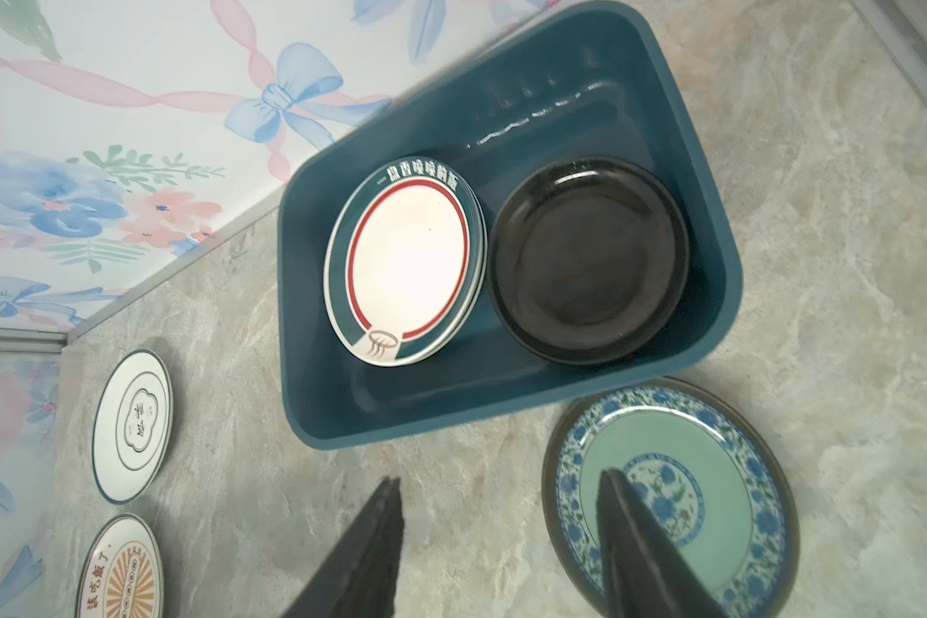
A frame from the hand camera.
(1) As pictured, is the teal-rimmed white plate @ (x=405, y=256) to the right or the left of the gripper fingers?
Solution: left
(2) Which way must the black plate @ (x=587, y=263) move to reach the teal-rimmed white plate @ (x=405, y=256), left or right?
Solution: left
